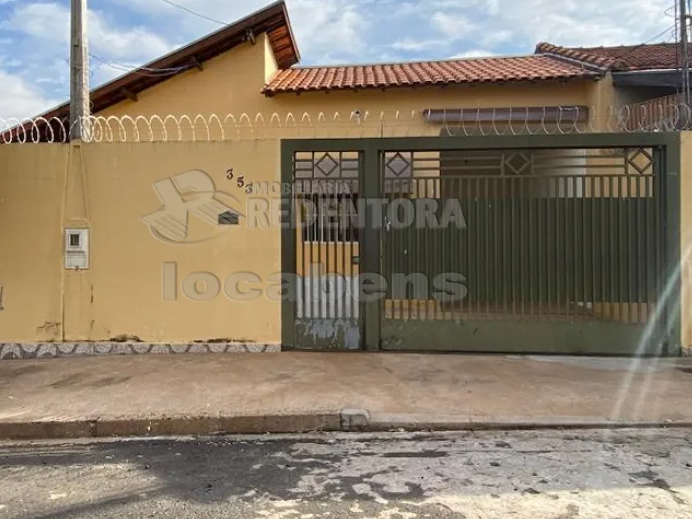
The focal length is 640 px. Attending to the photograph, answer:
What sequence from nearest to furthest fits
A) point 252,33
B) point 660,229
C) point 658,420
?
point 658,420 < point 660,229 < point 252,33

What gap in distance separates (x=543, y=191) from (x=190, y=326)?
437 cm

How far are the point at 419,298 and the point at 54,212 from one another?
4.38 meters

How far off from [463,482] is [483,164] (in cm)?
426

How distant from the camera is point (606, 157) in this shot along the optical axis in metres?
7.36

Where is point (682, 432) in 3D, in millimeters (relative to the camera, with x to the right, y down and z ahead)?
(2533, 1294, 5023)

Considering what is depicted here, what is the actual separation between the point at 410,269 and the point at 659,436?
10.4ft

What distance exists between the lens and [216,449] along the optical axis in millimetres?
4674

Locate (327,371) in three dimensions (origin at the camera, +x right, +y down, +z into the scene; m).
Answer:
(-0.20, 1.13, 6.57)

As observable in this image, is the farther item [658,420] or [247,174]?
[247,174]

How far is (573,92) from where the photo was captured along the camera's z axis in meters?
11.8

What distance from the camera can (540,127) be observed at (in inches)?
441

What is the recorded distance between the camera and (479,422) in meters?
5.16

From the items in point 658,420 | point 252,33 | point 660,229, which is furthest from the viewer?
point 252,33

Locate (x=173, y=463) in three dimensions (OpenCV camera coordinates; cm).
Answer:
(-118, 138, 436)

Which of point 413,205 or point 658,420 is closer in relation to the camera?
point 658,420

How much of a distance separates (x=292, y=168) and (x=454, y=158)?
187 cm

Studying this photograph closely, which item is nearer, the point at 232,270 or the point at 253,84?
the point at 232,270

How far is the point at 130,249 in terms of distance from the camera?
24.2ft

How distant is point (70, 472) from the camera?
4172mm

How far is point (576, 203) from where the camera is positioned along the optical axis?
7310 millimetres

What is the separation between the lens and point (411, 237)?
735cm

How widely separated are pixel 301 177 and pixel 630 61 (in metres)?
8.03
